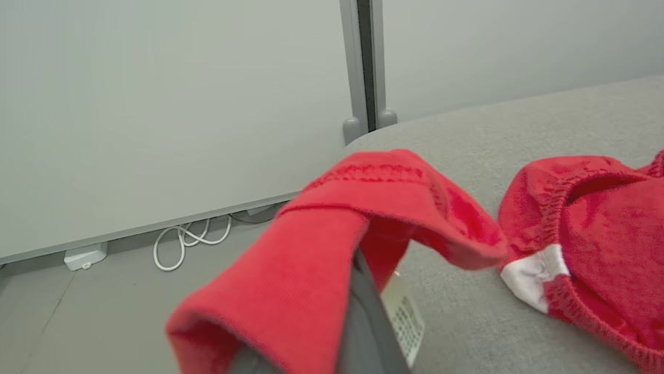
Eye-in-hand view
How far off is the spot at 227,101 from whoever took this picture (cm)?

About 71 centimeters.

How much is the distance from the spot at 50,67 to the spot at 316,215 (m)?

0.76 meters

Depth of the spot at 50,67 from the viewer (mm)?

Close to 619 millimeters.

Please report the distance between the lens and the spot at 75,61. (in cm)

62 centimeters from the camera.

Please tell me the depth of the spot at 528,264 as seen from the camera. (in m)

It's roughly 0.24 meters from the lens.

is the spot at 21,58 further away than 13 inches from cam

Yes

